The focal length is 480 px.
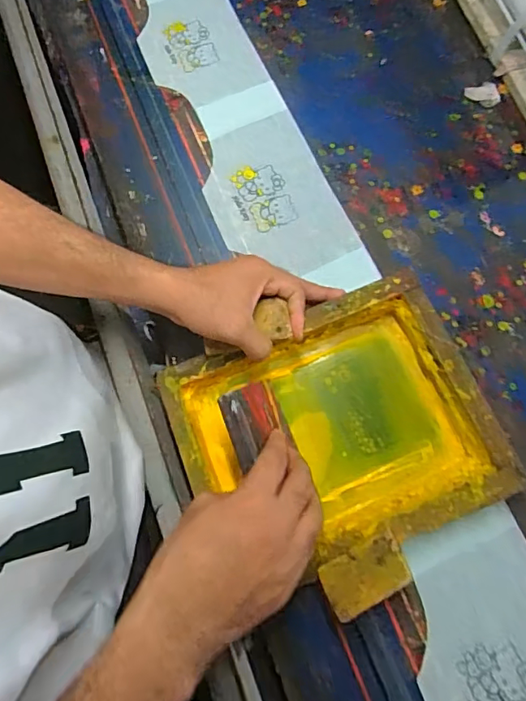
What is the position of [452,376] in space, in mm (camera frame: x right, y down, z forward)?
(170, 14, 463)

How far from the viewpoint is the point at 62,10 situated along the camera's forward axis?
57.5 centimetres

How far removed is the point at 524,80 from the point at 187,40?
422 mm

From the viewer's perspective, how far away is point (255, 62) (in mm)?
542

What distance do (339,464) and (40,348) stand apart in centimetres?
29.3

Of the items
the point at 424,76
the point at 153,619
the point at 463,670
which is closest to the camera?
the point at 153,619

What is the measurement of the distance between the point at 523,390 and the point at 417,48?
1.376 ft

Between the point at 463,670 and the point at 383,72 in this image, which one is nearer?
the point at 463,670

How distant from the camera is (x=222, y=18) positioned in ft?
1.81

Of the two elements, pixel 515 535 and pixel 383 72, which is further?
pixel 383 72

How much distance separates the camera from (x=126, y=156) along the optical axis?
0.54m

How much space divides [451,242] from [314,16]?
34.9 cm

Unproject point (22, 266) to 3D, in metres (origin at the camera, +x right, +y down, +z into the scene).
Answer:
(-0.204, -0.075, 0.391)

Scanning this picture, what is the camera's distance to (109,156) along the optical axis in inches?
21.48

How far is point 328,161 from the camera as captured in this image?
528 millimetres

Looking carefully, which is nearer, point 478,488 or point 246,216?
point 478,488

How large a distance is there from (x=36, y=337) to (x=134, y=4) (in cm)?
49.3

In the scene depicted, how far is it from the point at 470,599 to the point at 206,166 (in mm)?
487

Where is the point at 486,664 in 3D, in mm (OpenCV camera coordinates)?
(182, 243, 486)

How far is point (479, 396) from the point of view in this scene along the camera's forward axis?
1.519 feet

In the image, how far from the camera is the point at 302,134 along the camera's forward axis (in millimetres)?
531

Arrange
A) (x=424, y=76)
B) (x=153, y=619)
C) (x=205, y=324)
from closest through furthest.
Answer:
(x=153, y=619)
(x=205, y=324)
(x=424, y=76)

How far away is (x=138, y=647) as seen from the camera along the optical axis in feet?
1.10
